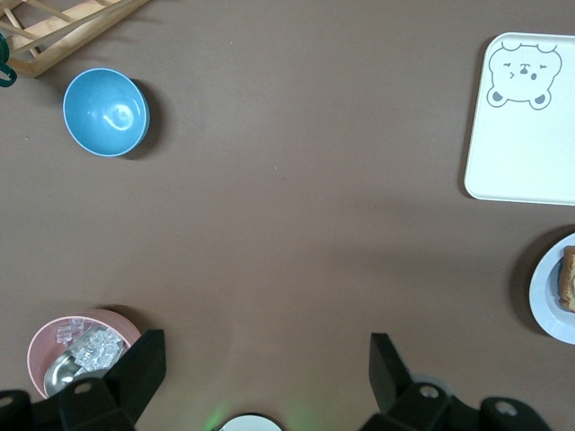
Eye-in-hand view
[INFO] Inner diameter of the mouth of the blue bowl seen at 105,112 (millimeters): 122 millimeters
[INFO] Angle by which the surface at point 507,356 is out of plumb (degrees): 90°
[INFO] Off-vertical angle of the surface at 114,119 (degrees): 84°
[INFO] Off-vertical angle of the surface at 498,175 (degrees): 90°
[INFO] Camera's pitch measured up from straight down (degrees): 11°
